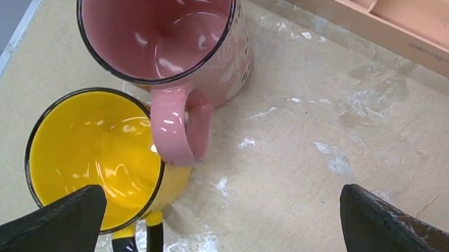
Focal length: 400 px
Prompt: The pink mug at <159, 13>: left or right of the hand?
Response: left

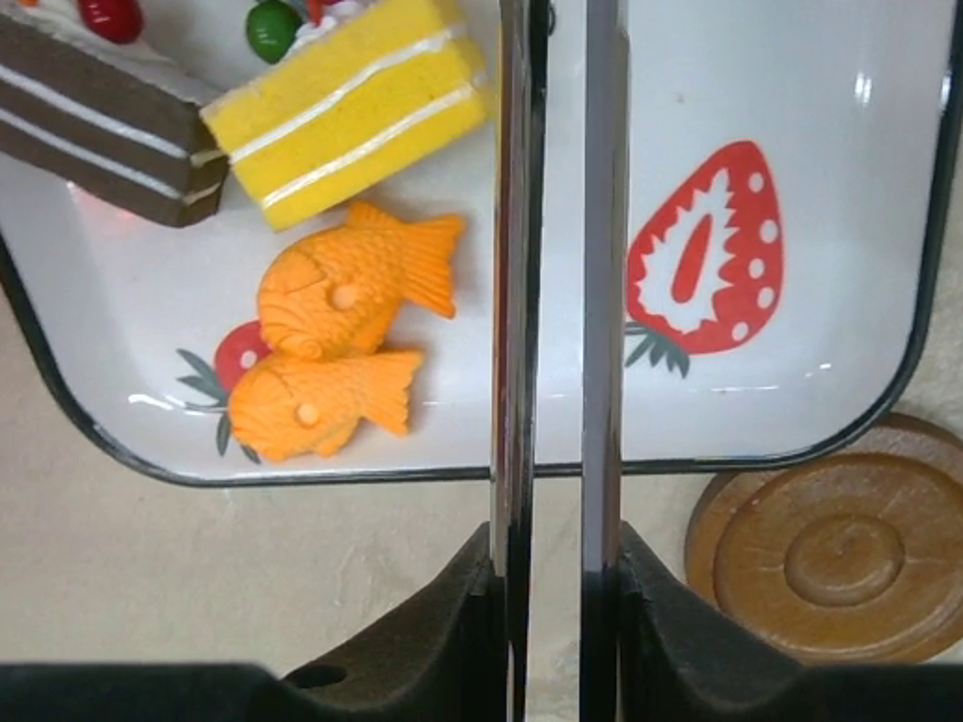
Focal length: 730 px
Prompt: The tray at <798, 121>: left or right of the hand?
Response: right

